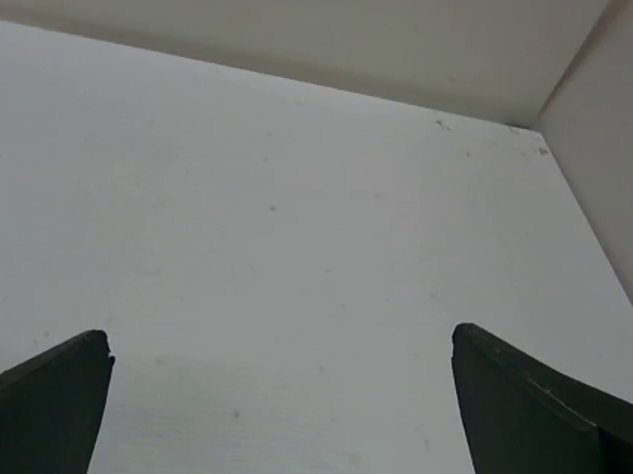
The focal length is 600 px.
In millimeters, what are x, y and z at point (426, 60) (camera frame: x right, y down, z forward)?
(97, -155, 532)

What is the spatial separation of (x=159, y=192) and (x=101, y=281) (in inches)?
3.19

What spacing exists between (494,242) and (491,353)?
1.070ft

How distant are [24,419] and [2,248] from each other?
243 millimetres

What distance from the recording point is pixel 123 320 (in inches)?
11.86

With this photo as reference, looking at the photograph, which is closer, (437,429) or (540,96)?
(437,429)

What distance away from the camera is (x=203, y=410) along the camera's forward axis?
277 mm

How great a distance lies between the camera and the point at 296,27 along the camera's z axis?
500 millimetres

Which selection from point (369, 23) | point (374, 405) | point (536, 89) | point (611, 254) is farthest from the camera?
point (536, 89)

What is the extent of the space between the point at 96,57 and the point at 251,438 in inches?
13.02

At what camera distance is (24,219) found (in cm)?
33.0

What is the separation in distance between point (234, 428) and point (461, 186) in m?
0.28

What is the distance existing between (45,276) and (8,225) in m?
0.04

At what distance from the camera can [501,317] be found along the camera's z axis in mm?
379

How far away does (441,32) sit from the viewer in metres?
0.51

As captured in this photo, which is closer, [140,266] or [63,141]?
[140,266]

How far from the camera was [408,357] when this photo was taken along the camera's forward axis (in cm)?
33.4

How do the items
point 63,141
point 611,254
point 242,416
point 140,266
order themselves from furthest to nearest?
point 611,254 → point 63,141 → point 140,266 → point 242,416

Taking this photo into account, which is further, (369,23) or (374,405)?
(369,23)

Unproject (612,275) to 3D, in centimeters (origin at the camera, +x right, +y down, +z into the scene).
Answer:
(22.0, 2.9, 44.3)

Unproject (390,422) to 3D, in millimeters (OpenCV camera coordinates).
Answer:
(38, 95, 301)

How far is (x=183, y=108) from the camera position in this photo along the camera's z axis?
445mm

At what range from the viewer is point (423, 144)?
0.50 metres
